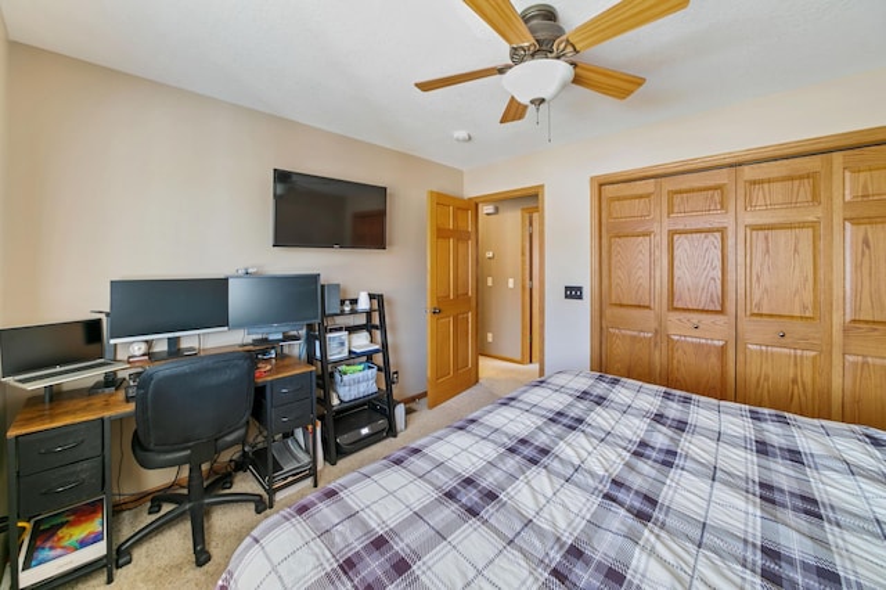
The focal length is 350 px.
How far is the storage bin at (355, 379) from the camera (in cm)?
267.0
